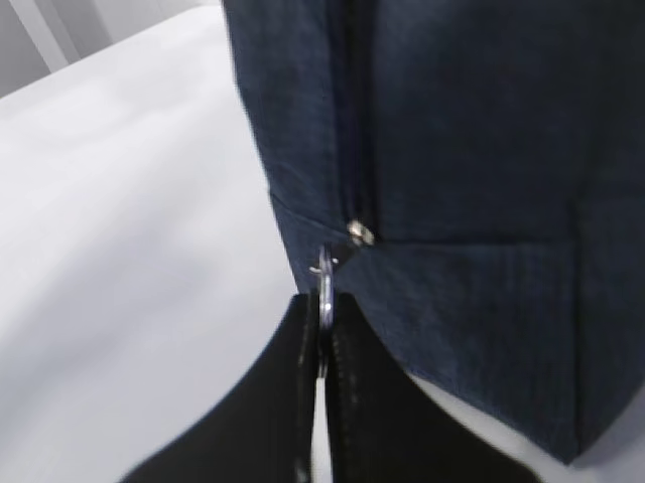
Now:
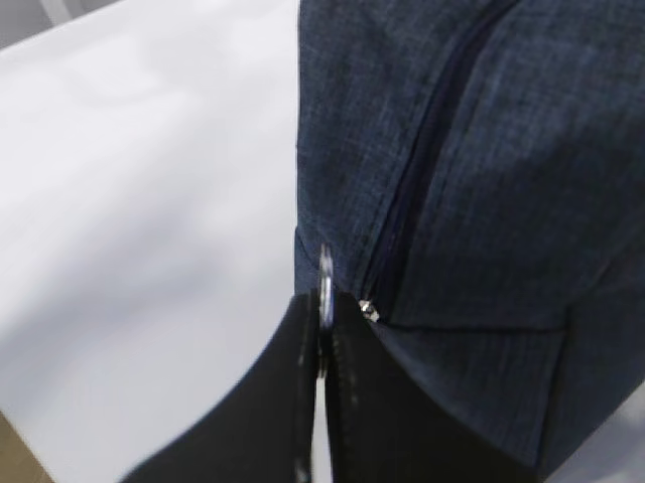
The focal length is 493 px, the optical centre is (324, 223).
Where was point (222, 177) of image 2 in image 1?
[208, 199]
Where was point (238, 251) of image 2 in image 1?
[224, 269]
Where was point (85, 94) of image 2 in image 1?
[73, 138]
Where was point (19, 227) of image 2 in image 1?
out of view
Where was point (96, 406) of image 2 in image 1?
[69, 447]
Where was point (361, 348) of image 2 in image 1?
on the gripper
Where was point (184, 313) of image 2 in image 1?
[167, 339]
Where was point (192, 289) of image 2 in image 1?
[176, 313]
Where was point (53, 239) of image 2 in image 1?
[33, 278]
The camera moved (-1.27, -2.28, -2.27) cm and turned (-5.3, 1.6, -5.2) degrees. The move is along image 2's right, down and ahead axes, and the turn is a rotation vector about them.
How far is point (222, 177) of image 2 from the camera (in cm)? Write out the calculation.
Match in image 1: (208, 199)
Lens distortion: small
Without the rotation = (208, 199) rotated by (5.3, -1.6, 5.2) degrees = (197, 141)
Disparity in y = 141 - 177 = -36 px
Pixels from centre = 141 - 223 = -82 px
Depth = (focal length * move down - pixels from centre * move ahead) / disparity = (493 * (-2.28) - (-82) * (-2.27)) / (-36) = (-1124.04 - 186.14) / (-36) = -1310.18 / (-36) = 36.4 cm
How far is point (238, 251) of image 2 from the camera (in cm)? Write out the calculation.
Match in image 1: (224, 269)
Lens distortion: small
Without the rotation = (224, 269) rotated by (5.3, -1.6, 5.2) degrees = (208, 214)
Disparity in y = 214 - 251 = -37 px
Pixels from centre = 214 - 223 = -9 px
Depth = (focal length * move down - pixels from centre * move ahead) / disparity = (493 * (-2.28) - (-9) * (-2.27)) / (-37) = (-1124.04 - 20.43) / (-37) = -1144.47 / (-37) = 30.9 cm
